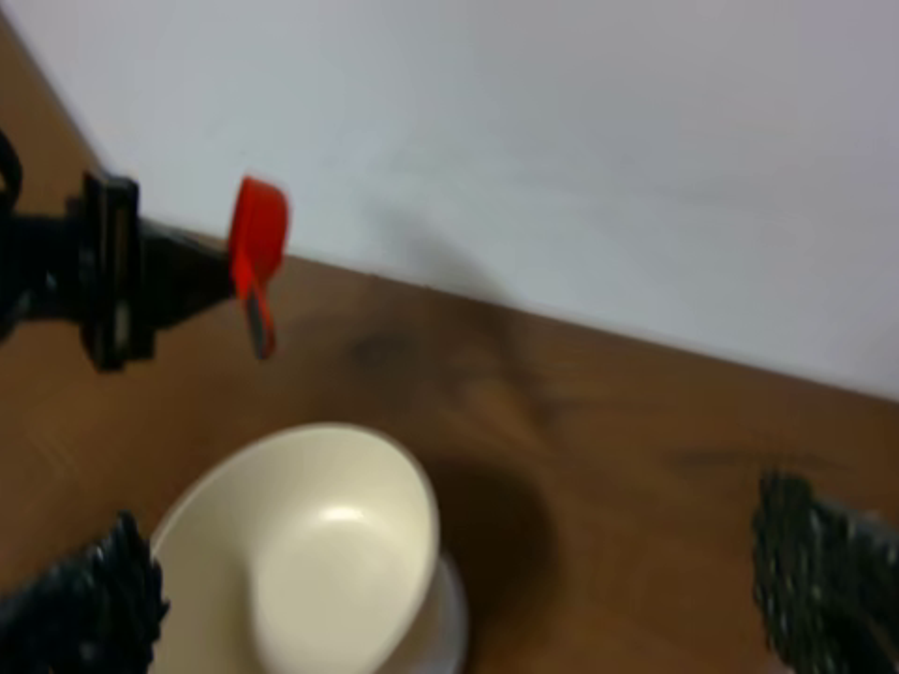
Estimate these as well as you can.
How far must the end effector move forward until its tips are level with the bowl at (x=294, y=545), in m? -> 0.225
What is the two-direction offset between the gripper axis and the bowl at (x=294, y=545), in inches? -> 3.5 to the left, 8.4 down
